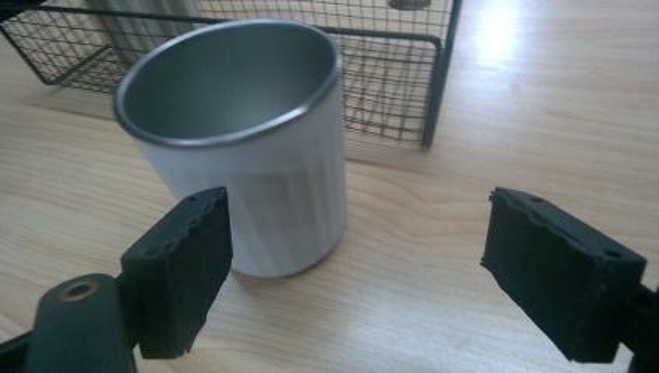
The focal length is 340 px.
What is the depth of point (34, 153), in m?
0.274
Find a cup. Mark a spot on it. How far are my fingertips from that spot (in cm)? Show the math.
Where the fingertips would meet: at (355, 205), depth ≈ 11.2 cm
Cup: at (229, 97), depth ≈ 17.6 cm
Ahead = object depth - fingertip depth = 17.6 - 11.2 = 6.4 cm
Right of the fingertips ≈ -6.1 cm
Down from the fingertips ≈ -5.3 cm
Total distance = √(ahead² + right² + down²) = √(6.4² + (-6.1)² + (-5.3)²) = 10.3 cm
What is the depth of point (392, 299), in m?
0.170
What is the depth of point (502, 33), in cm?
33.2
